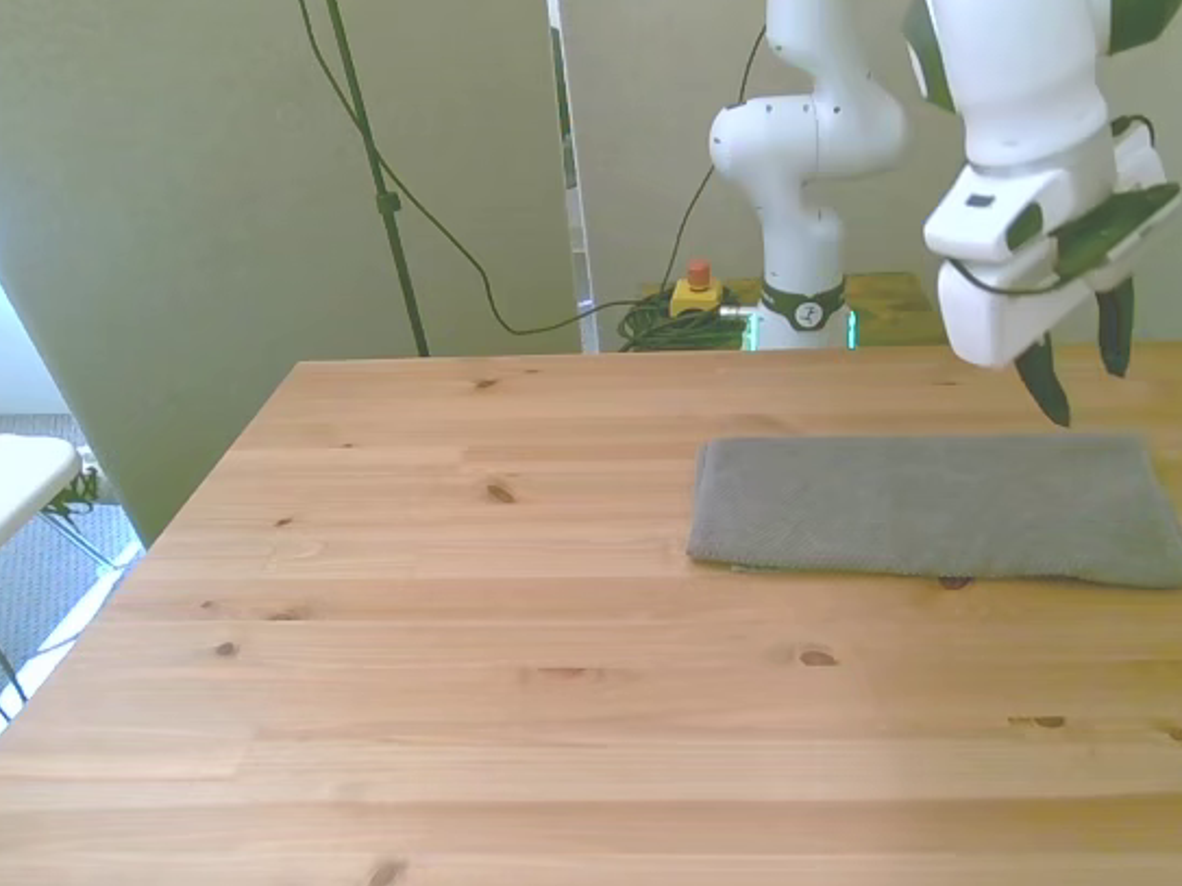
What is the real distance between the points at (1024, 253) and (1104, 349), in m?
0.17
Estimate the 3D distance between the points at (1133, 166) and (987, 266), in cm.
14.4
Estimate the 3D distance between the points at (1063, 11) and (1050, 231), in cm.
13.6
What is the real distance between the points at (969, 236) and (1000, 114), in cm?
7.4
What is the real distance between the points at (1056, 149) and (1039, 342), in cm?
14.0
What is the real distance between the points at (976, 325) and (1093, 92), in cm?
15.4
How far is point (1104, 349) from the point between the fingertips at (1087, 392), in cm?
3.6
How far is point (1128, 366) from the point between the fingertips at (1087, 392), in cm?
3.7
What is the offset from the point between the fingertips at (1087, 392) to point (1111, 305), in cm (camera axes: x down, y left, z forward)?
-6.3, -0.3, -3.2
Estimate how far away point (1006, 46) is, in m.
0.50
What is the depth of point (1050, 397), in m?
0.64
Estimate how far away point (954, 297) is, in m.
0.57
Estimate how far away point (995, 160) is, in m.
0.54
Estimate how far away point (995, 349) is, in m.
0.58
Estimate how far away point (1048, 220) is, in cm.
54.2
